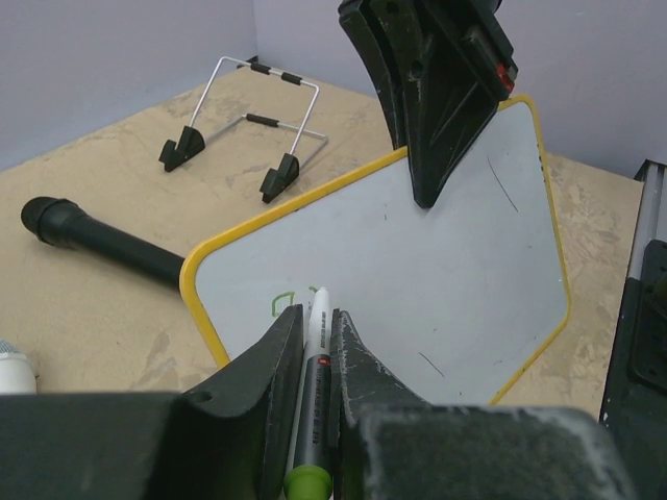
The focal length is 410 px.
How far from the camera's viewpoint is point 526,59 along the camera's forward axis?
0.583m

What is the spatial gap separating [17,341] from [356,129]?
19.19 inches

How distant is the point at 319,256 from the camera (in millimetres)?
215

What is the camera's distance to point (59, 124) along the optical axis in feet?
1.842

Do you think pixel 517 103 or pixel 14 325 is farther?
pixel 14 325

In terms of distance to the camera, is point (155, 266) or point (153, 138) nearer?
point (155, 266)

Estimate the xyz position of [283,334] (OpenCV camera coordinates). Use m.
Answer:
(-0.015, 0.022, 0.111)

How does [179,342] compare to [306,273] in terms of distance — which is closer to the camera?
[306,273]

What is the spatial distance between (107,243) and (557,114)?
621 mm

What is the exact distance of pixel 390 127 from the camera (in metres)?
0.252

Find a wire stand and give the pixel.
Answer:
[264, 121]

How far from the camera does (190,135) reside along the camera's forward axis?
0.528 metres

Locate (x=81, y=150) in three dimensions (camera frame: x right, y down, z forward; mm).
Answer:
(-354, -141, 551)

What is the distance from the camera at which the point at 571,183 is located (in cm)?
54.3

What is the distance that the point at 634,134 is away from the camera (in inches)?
22.32

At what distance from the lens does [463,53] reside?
0.739ft

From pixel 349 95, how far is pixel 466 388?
564 millimetres

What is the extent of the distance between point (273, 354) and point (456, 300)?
0.208m

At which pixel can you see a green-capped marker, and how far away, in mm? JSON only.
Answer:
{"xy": [316, 344], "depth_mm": 138}
